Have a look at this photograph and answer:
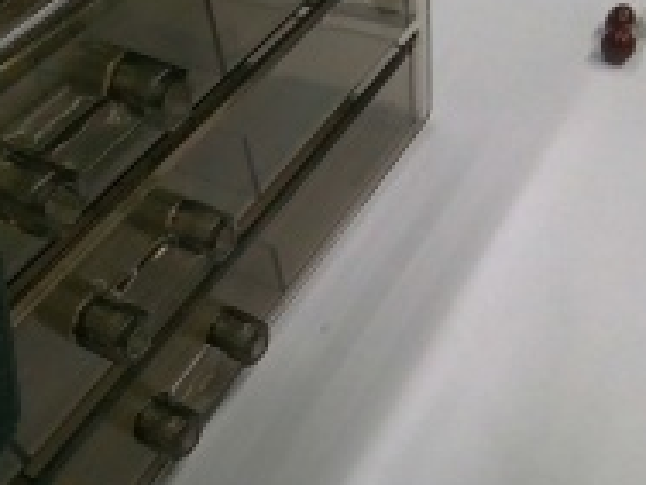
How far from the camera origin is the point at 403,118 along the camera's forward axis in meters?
0.22

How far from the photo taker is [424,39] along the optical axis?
0.701 ft

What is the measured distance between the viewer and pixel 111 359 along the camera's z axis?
127 mm

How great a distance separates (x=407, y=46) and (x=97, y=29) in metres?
0.11

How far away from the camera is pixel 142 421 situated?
154mm

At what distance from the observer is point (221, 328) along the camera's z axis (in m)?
0.17

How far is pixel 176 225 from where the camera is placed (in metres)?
0.14

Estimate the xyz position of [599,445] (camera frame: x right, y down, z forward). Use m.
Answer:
(0.060, 0.044, 0.164)

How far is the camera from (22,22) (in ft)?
0.33

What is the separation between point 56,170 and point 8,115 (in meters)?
0.01

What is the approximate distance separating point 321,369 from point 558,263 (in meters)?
0.07

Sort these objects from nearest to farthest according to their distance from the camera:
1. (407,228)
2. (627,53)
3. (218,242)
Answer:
(218,242) < (407,228) < (627,53)

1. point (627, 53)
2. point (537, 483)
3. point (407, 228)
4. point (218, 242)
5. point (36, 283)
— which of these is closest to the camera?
point (36, 283)

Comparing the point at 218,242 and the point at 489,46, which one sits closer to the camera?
the point at 218,242

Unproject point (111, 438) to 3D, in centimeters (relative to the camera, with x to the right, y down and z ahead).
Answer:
(-4.2, 3.9, 14.9)

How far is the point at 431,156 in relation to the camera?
22.7 centimetres

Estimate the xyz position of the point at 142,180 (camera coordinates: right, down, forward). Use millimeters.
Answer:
(-32, -11, 133)

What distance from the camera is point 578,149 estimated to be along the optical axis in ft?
0.73

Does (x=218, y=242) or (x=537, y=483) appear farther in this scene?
(x=537, y=483)

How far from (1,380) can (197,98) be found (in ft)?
0.23

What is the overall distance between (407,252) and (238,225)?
2.27 inches

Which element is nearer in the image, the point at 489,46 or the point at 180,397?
the point at 180,397

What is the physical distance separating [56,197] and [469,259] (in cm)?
12.4
